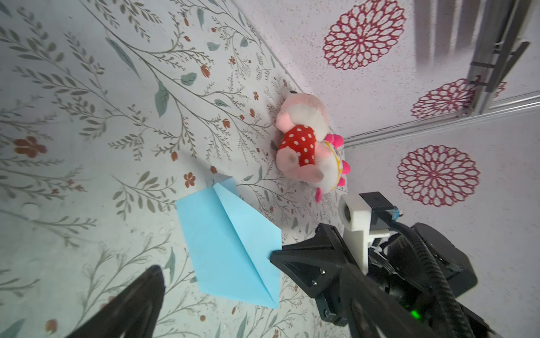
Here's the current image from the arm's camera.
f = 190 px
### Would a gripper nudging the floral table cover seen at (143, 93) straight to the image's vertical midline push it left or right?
right

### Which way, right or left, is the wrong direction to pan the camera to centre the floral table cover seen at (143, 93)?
right

